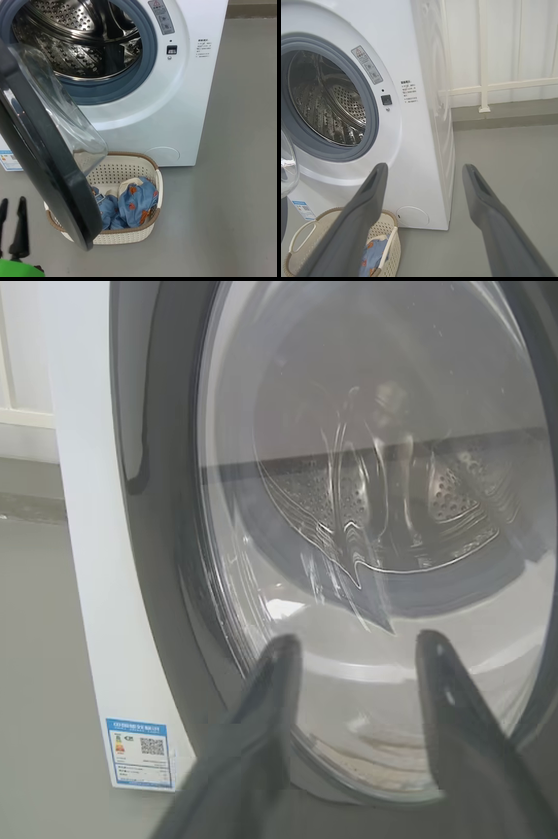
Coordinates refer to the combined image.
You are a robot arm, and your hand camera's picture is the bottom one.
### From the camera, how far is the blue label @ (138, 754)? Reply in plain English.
From where the picture was taken, the blue label @ (138, 754) is about 625 mm away.

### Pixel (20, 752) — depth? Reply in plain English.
The estimated depth of pixel (20, 752) from the camera is 739 mm.

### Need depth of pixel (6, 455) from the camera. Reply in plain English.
Relative to the camera, pixel (6, 455) sits at a depth of 1577 mm.

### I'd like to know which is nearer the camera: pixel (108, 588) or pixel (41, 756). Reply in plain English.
Of pixel (108, 588) and pixel (41, 756), the shallower in depth is pixel (108, 588).

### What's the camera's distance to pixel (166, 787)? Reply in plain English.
The image puts pixel (166, 787) at a depth of 647 mm.

